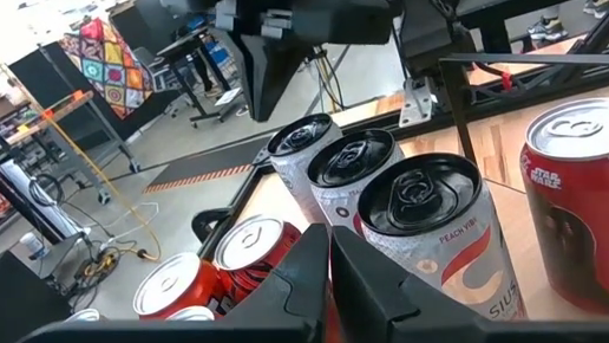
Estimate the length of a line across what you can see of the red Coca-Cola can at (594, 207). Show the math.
Actual size ≈ 12.8 cm
Edge pixels: (594, 99), (594, 311)
Apparent size = 311 - 99 = 212 px
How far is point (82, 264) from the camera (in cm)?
294.6
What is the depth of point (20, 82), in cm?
438.5
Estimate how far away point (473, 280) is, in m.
0.16
